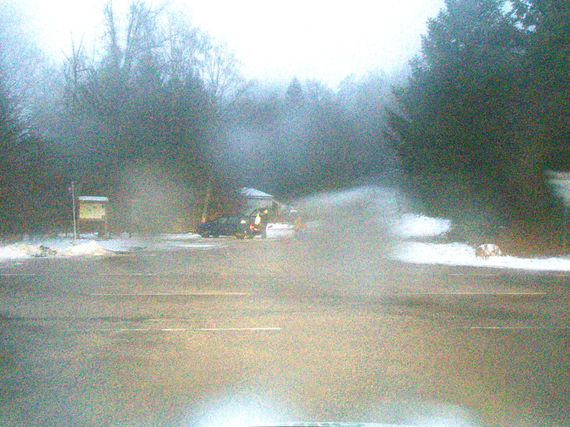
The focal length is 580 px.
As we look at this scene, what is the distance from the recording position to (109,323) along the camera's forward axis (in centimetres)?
801

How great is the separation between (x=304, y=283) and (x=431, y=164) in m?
24.6

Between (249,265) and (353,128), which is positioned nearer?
(249,265)

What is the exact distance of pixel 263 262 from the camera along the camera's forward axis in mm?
18726

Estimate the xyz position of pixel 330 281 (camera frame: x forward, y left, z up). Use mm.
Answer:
(12565, -1002, -1419)

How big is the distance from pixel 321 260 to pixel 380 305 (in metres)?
10.3

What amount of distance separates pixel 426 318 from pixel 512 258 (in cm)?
1453

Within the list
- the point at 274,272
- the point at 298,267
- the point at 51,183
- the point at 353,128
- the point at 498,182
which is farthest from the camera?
the point at 353,128

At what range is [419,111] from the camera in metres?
37.5

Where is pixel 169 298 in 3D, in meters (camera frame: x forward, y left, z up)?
(10.36, 2.08, -1.45)

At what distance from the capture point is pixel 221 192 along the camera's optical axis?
42272mm

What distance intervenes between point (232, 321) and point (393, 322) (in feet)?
7.55

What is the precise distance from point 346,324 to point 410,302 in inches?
99.4

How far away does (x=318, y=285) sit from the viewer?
1209 cm

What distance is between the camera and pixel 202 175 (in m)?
43.5

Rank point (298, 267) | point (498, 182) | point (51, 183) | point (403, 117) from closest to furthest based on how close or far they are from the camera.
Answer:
1. point (298, 267)
2. point (51, 183)
3. point (498, 182)
4. point (403, 117)

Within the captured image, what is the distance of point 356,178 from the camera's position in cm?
6765

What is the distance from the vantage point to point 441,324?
8.07 metres

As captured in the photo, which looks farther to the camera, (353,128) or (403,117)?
(353,128)

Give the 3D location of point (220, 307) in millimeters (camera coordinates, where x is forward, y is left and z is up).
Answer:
(9230, 1032, -1445)

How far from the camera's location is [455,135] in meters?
33.6

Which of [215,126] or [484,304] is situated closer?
[484,304]

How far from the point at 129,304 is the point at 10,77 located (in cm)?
2084
